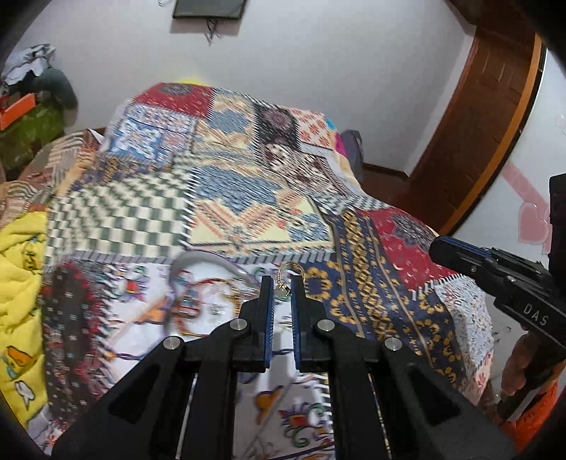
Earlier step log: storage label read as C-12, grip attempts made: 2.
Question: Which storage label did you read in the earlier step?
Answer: C-12

Question: I'd like the distance from the camera to the point at pixel (205, 294). Round it. Reply in plain English.
Answer: About 17 cm.

Question: Depth reading at the spot at pixel (463, 167)? Round it. Reply in plain English.
Answer: I'd say 130 cm.

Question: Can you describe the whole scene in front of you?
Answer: I see a bedroom with a bed covered in a colourful patchwork spread, and a round, light-coloured dish holding jewellery-like items lies on it. My black gripper reaches in from the bottom, holding something small and shiny between its fingers. There is a plain pale wall behind the bed, a brown wooden door on the right, and a yellow patterned cloth on the left.

Question: What is the distance between the camera and the patchwork bedspread at pixel (226, 198)? Round it. Reply in plain English.
Answer: I'd say 26 cm.

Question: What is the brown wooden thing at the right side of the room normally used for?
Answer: It is a door, used for going in and out of a room or closing it off.

Question: camera to the spot at pixel (123, 206) distance pls
Round it. Reply in plain English.
Answer: Roughly 20 cm from the viewpoint.

